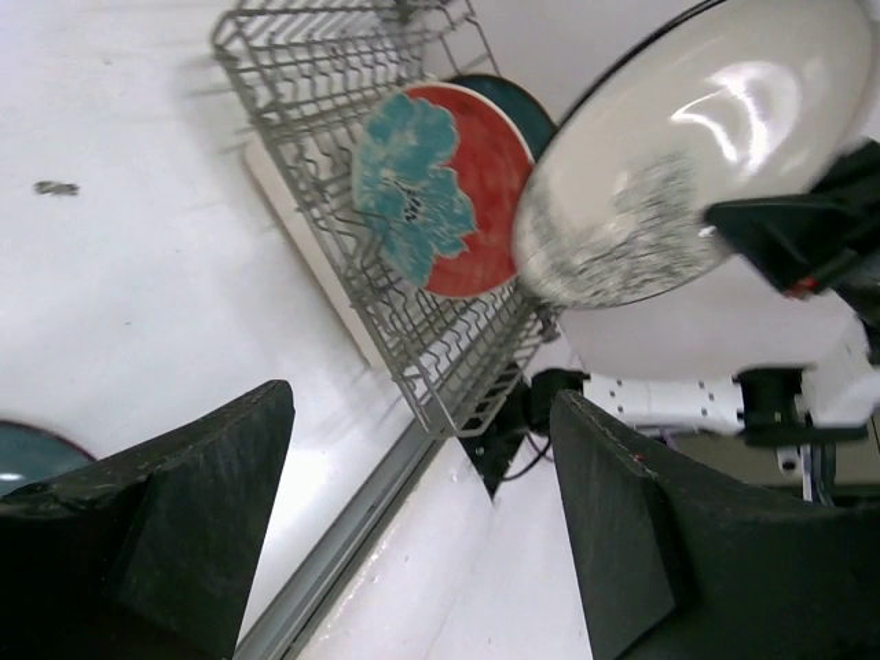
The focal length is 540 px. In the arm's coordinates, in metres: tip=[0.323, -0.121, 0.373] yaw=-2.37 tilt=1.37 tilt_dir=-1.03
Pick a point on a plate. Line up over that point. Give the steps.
Plate: pixel (734, 103)
Going straight down, the gripper lands at: (41, 484)
Gap right in the image ≈ 0.198 m
Gap up in the image ≈ 0.212 m
Image right, in the arm's axes = (cos(yaw), sin(yaw)) = (cos(-2.37), sin(-2.37)) = (-0.717, -0.697)
Image up, in the arm's axes = (-sin(yaw), cos(yaw)) = (0.697, -0.717)
Move = gap right × image right + gap up × image up = 0.198 × (-0.717, -0.697) + 0.212 × (0.697, -0.717) = (0.006, -0.290) m
Target = tip + move = (0.323, -0.121) + (0.006, -0.290) = (0.329, -0.411) m
Distance to move = √(0.006² + (-0.290)²) = 0.290 m
Lined up before moving (within 0.02 m)? 0.290 ≥ 0.02, so no
